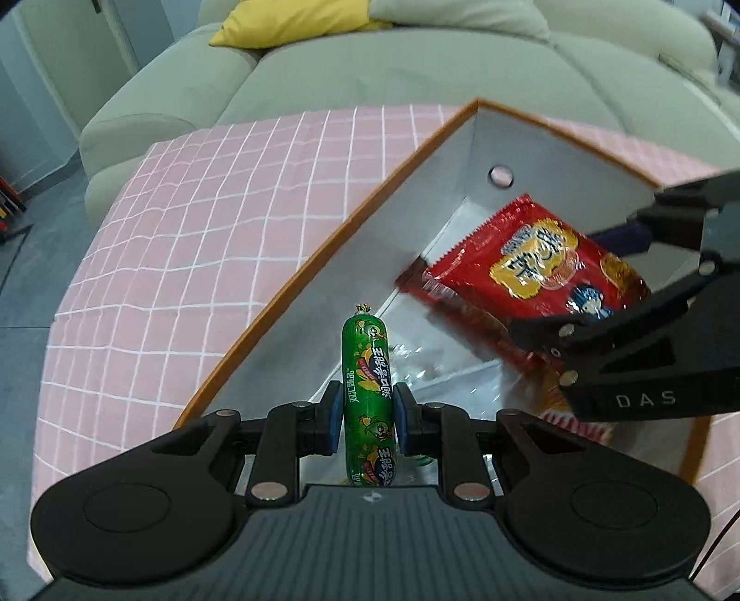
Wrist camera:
pixel (183, 64) z distance from camera (cm): 51.5
range offset the red bag at (532, 272) behind the green sausage stick at (367, 370) (cm): 2.6
farther of pixel (251, 129) and pixel (317, 239): pixel (251, 129)
relative depth pixel (281, 267) wrt pixel (441, 191) (cm): 4.2
